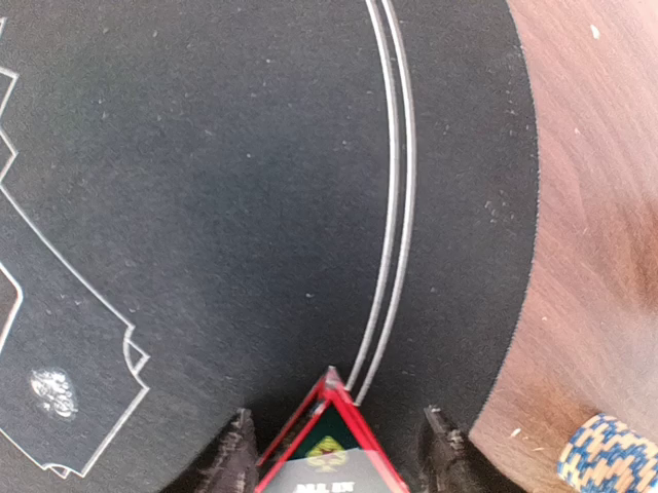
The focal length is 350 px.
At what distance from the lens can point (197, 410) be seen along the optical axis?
0.296ft

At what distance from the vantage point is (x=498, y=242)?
0.099 metres

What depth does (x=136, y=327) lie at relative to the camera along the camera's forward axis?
85 mm

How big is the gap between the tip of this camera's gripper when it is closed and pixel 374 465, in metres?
0.019

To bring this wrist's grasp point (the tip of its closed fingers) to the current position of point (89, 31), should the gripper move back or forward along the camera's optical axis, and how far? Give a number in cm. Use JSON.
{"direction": "back", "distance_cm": 1.9}

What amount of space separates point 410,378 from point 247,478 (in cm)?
5.7

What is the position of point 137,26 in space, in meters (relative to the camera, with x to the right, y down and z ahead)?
(-0.057, -0.063, 0.075)

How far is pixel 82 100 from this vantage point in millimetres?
76

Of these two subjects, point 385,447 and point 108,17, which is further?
point 385,447

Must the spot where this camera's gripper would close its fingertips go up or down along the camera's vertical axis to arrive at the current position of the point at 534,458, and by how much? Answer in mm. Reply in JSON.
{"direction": "down", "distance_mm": 41}

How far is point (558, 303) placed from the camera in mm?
108

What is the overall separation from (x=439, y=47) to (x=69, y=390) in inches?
6.21

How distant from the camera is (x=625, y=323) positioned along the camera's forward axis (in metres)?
0.117

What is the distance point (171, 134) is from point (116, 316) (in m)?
0.053

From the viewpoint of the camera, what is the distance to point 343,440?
0.301 feet

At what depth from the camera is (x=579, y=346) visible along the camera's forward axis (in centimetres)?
11.3

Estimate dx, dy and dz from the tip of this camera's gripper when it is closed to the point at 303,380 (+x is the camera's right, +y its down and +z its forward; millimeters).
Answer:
(-10, -16, 2)

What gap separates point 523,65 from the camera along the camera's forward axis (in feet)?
0.310

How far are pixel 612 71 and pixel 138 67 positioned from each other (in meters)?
0.178

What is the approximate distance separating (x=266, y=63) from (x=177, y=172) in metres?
0.037

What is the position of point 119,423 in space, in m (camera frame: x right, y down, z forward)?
(-0.068, 0.057, 0.087)

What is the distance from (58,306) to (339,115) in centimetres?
9.9

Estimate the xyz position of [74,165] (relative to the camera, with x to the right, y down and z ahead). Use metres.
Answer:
(-0.073, -0.022, 0.077)

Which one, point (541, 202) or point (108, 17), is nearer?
point (108, 17)
